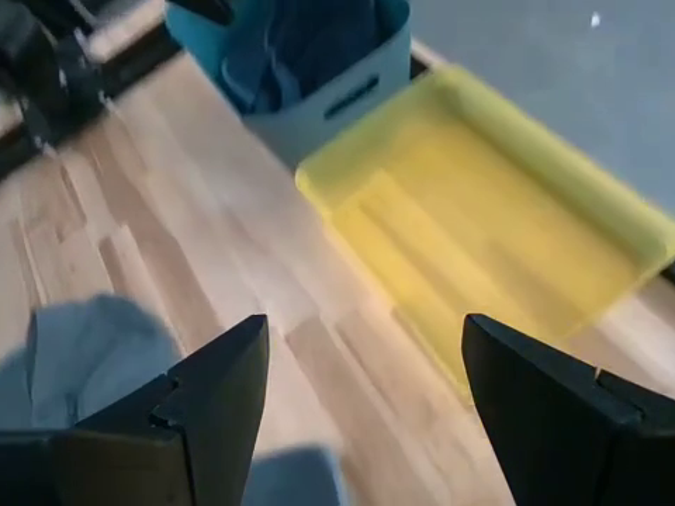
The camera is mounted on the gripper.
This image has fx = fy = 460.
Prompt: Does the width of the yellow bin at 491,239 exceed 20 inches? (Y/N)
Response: N

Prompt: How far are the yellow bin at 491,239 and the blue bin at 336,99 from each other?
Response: Measured point to point, the yellow bin at 491,239 and the blue bin at 336,99 are 7.4 inches apart.

